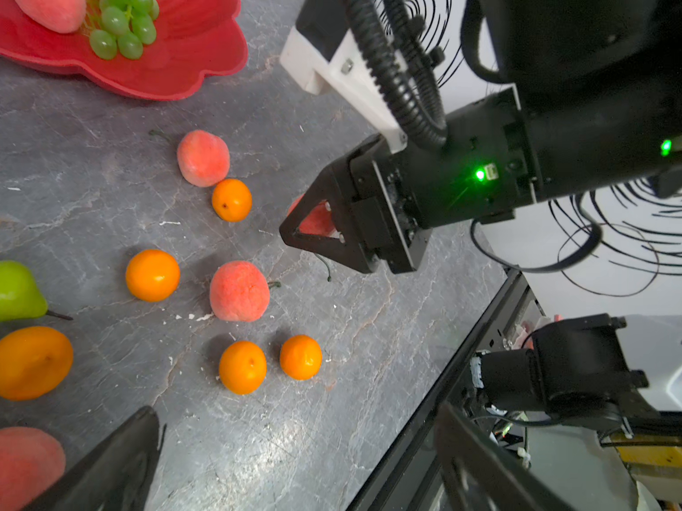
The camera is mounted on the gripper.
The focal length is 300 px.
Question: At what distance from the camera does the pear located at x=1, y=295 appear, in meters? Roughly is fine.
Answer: 0.15

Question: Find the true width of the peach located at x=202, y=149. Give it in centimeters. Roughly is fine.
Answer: 4

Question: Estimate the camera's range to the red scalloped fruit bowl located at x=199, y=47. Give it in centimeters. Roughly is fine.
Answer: 29

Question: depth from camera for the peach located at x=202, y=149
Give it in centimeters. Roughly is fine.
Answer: 23

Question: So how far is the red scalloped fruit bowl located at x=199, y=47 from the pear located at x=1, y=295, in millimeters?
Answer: 253

